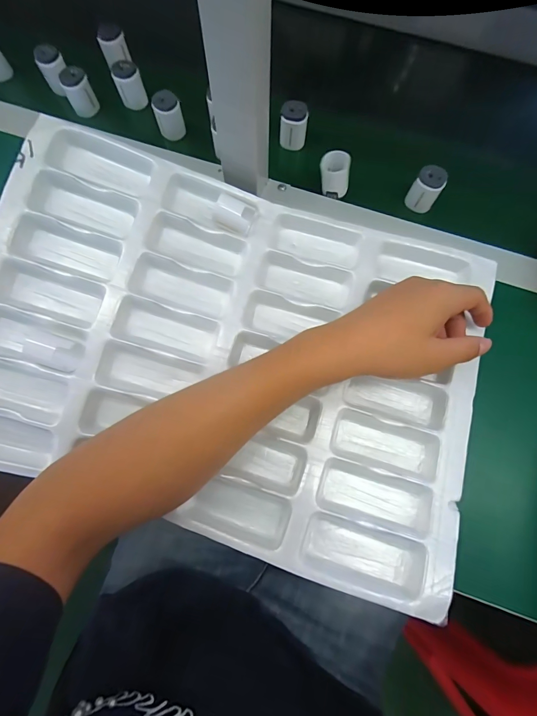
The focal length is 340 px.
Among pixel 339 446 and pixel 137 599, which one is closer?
pixel 339 446

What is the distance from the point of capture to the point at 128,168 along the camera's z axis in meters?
0.332

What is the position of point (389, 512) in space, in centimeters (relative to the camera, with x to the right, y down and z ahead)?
(10.3, 13.1, 28.9)

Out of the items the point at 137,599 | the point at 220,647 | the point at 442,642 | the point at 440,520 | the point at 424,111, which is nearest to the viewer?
the point at 440,520

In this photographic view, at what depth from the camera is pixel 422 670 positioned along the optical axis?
0.773 meters

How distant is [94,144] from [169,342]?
19.8cm

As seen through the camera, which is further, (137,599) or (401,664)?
(401,664)

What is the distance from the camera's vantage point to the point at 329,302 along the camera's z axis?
351 mm

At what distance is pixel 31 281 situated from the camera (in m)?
0.324

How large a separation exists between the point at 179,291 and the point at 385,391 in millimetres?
223

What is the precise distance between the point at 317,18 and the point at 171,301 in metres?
0.853

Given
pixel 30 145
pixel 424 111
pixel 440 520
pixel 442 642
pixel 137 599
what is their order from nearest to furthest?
pixel 440 520, pixel 30 145, pixel 137 599, pixel 442 642, pixel 424 111

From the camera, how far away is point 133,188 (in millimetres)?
341

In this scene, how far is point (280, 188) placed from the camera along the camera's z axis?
377 mm

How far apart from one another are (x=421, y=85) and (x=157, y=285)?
87.5cm

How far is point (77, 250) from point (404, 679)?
1.058m

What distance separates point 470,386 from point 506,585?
0.173m

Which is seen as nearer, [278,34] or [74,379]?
[74,379]

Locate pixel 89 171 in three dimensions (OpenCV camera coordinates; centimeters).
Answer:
(-17.3, -18.0, 32.9)

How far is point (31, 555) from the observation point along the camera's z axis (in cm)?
21.8

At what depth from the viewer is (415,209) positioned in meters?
0.381

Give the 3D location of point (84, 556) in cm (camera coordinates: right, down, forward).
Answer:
(-13.1, 14.2, 24.2)

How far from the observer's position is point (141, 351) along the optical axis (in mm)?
303
